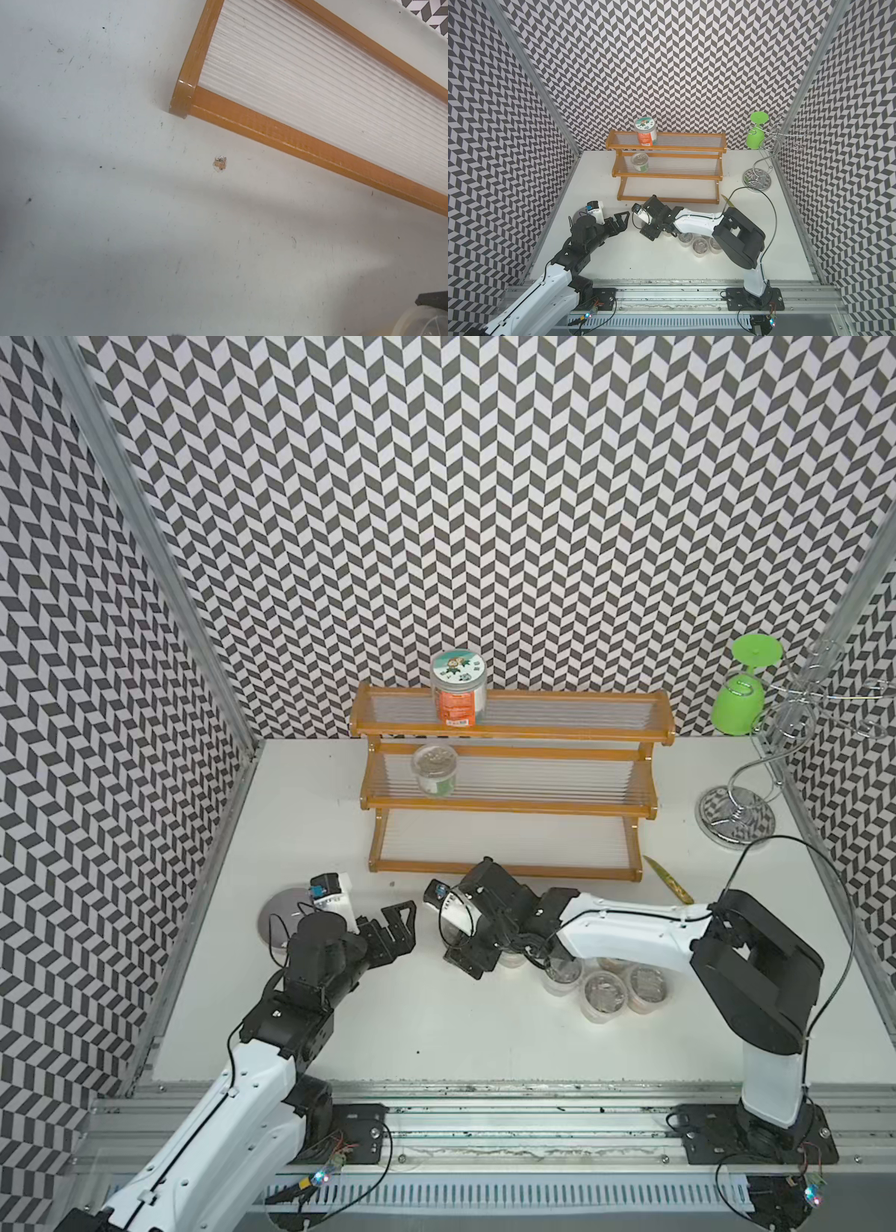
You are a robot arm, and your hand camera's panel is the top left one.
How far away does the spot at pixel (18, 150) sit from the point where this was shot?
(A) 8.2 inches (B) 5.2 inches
A

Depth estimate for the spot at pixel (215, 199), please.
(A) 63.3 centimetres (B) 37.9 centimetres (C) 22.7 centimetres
C

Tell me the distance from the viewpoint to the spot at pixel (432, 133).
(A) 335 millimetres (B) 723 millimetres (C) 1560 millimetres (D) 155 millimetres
A

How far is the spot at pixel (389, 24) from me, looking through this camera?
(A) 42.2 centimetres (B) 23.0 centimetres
A

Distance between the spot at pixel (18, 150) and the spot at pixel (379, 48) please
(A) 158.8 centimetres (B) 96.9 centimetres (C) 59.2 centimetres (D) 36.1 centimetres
D

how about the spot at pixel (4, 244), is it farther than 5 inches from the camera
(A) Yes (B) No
A

